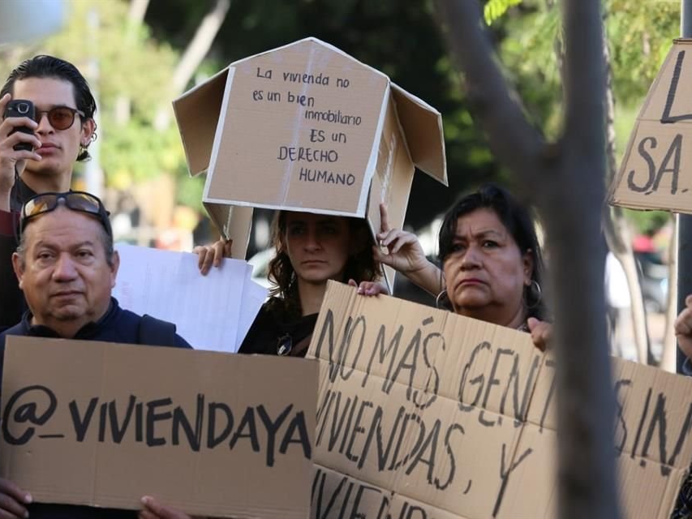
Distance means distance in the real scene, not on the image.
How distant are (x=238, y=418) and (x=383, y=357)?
3.14 ft

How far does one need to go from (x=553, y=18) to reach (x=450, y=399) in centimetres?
665

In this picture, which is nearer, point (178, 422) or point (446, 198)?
point (178, 422)

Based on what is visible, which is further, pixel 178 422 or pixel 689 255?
pixel 689 255

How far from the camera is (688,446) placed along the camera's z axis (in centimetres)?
604

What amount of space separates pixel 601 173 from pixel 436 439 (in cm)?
345

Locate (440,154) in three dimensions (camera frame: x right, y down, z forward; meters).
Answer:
(0.29, -0.33, 8.70)

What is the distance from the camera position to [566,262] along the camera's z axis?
340 centimetres

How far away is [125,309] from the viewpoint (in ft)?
25.5

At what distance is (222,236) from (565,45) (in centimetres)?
533

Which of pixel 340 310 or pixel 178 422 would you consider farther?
pixel 340 310

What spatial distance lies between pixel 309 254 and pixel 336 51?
0.63 meters

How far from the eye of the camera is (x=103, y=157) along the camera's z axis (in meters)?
47.4

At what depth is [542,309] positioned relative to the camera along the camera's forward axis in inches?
302

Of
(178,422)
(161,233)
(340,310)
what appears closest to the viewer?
(178,422)

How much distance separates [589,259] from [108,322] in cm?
359

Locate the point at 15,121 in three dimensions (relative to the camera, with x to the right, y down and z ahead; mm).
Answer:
(-933, -391, 7854)

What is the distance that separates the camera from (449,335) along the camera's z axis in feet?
23.0

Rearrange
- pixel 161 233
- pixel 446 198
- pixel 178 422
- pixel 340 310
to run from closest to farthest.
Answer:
pixel 178 422 < pixel 340 310 < pixel 161 233 < pixel 446 198

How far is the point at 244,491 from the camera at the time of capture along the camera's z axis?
20.5 ft

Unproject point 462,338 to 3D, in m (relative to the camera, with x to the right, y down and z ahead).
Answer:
(0.29, 0.20, 6.96)

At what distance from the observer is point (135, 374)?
6.37 metres

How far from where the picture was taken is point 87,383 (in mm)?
6397
